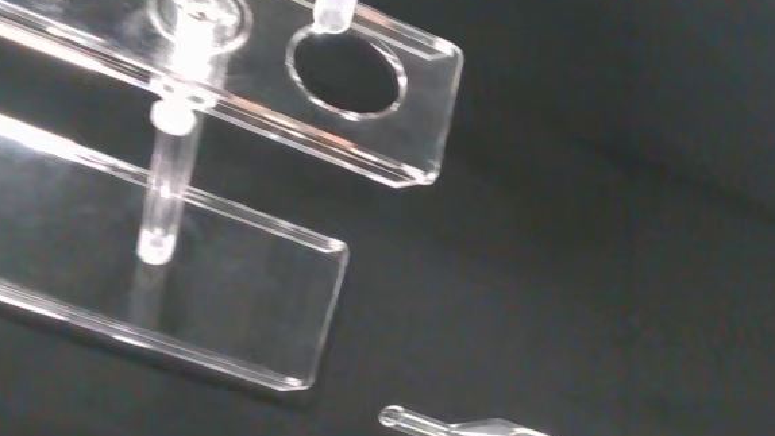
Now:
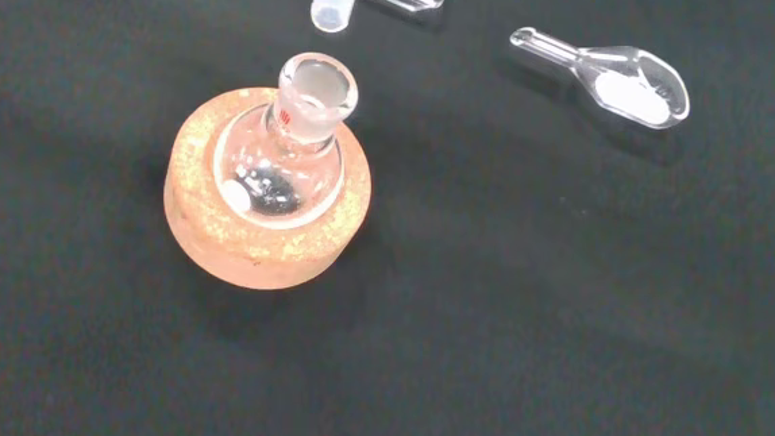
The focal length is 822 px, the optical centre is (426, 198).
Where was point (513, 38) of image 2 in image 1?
[382, 417]
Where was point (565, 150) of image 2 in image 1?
out of view
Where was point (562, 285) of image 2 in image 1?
out of view
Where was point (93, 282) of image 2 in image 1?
out of view
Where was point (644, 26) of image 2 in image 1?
[531, 373]
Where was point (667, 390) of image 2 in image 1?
out of view
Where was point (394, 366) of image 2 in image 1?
out of view
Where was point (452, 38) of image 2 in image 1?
[321, 419]
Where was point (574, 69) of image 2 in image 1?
out of view
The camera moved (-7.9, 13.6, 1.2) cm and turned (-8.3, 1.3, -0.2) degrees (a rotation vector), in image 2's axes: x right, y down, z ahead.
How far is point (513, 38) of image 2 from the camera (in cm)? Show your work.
Same point in image 1: (382, 417)
Lens distortion: small
Corrected for the turn = (382, 417) rotated by (8.3, -1.3, 0.2) degrees = (364, 293)
Disparity in y = 293 − 38 = 255 px
Pixels from centre = 293 − 198 = 95 px
Depth = (focal length × move down − pixels from centre × move ahead) ÷ disparity = (822 × 13.6 − 95 × 1.2) ÷ 255 = (11179.2 − 114) ÷ 255 = 11065.2 ÷ 255 = 43.4 cm
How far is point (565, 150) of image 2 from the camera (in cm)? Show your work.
Same point in image 1: out of view, so can't triangulate
Depth by eye ≈ 43.0 cm
